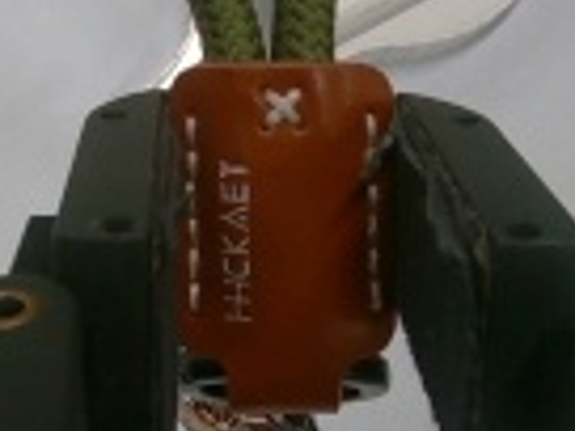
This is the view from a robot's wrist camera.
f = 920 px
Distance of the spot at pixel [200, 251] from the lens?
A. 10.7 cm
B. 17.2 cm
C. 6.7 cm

A. 10.7 cm

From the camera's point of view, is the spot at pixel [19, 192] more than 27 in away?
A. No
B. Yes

A. No

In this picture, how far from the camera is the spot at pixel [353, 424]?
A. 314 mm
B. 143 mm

A. 314 mm

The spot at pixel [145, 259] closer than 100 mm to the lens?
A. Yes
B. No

A. Yes

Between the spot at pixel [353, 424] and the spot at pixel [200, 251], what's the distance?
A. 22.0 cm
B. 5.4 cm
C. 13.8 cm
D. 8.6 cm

A. 22.0 cm

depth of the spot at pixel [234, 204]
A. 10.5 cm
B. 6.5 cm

A. 10.5 cm

